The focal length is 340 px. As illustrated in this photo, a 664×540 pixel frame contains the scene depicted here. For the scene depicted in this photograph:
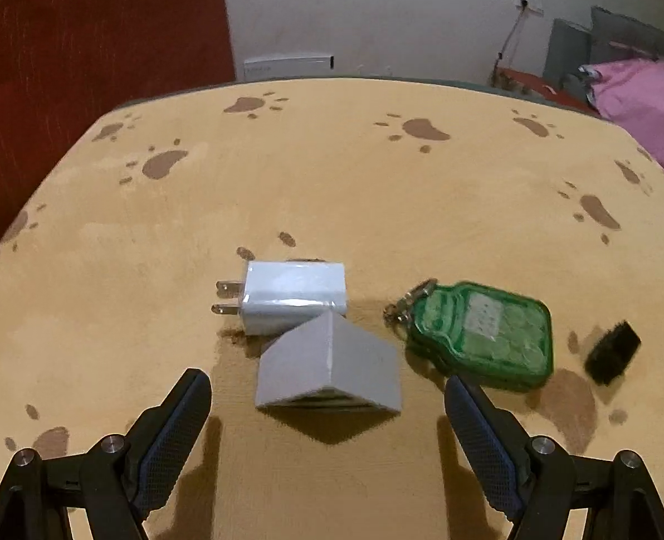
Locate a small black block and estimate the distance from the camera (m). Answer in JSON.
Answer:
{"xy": [613, 346], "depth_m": 0.119}

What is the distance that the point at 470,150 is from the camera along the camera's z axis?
25.6cm

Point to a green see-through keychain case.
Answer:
(484,335)

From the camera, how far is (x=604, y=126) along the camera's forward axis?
13.85 inches

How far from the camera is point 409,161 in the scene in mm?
240

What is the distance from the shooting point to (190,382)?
100 millimetres

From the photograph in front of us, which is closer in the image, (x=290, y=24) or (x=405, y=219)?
(x=405, y=219)

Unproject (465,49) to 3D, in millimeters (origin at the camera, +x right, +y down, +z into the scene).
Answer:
(629, -1039, 1285)

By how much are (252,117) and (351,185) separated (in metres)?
0.141

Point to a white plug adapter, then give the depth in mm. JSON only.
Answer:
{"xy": [289, 296], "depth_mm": 138}

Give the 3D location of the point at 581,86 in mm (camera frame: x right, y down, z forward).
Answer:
(1143, -851, 1100)

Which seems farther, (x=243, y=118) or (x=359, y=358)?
(x=243, y=118)

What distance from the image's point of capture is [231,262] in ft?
0.584

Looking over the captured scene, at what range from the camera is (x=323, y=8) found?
3.831ft

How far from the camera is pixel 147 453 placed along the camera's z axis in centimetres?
6.7

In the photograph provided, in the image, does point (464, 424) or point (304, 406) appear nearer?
point (464, 424)

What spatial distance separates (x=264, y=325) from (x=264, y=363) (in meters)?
0.016

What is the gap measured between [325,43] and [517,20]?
948 millimetres

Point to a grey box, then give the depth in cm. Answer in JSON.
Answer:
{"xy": [328, 368], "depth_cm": 11.0}

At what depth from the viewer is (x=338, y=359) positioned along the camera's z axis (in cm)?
11.4

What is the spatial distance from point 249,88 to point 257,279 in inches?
11.69
